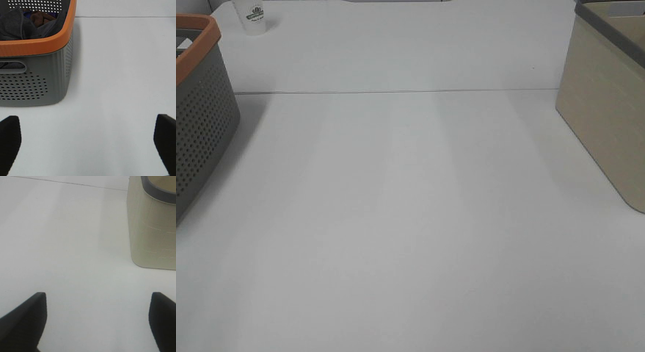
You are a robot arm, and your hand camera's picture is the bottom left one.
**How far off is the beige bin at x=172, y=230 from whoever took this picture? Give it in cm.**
About 33.9 centimetres.

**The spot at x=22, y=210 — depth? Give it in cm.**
About 57.6 centimetres.

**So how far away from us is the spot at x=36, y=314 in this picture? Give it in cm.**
About 10.4 centimetres.

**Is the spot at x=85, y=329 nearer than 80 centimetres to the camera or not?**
Yes.

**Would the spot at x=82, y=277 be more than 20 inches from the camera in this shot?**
No.

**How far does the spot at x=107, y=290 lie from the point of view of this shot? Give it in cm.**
About 40.8 centimetres.

